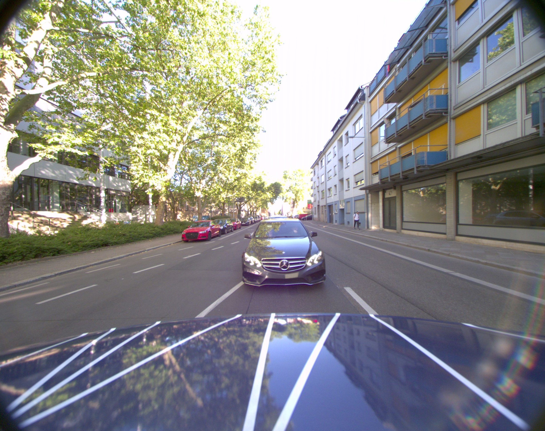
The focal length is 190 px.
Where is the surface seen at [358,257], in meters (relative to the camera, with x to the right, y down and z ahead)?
(3.33, 1.56, 7.49)

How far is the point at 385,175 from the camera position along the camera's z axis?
1266 centimetres

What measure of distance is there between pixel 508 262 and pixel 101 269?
13.7 m

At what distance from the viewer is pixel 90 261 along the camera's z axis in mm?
7735

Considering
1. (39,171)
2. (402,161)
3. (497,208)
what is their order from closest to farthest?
(402,161) → (497,208) → (39,171)

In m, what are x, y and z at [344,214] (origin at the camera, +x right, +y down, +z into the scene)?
(9.03, -0.38, 24.22)

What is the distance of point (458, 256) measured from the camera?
7156 mm

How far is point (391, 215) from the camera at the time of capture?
14.6 m

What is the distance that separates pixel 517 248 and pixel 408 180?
6.20 meters

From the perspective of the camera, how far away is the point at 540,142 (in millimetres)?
5612

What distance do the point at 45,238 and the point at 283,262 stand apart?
11.6 m

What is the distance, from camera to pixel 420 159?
9523 mm

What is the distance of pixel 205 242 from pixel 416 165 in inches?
513

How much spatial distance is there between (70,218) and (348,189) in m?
27.0

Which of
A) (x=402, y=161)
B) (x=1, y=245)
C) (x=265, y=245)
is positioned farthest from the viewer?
(x=402, y=161)

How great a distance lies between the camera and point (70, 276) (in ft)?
20.3

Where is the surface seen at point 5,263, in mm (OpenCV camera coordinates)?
(-8896, 1514, 6360)

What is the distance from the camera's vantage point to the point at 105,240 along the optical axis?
10.1 meters

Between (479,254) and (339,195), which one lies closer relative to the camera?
(479,254)

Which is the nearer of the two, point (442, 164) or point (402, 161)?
point (442, 164)

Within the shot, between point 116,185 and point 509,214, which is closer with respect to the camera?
point 509,214

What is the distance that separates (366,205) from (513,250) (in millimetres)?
10993

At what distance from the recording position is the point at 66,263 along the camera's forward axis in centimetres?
736
